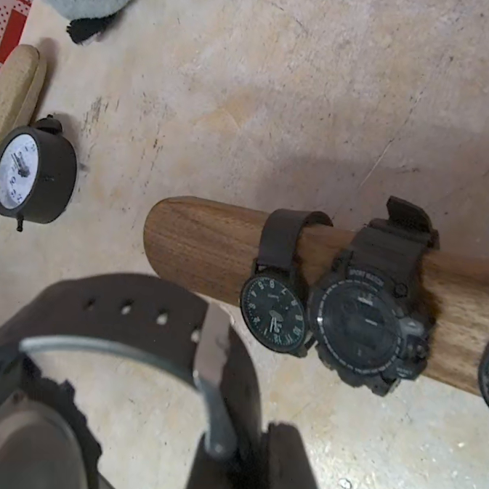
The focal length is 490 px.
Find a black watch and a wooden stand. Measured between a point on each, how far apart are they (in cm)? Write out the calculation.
Black watch: pixel (368, 312), depth ~ 20.5 cm
Wooden stand: pixel (199, 233), depth ~ 27.7 cm
Difference across the image ~ 8.2 cm
Depth difference = 27.7 - 20.5 = 7.2 cm
Total distance = sqrt(difference across the image**2 + depth difference**2) = sqrt(8.2**2 + 7.2**2) = 10.9 cm
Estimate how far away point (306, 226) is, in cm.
24.4
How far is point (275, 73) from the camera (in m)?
0.376
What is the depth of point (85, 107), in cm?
50.1
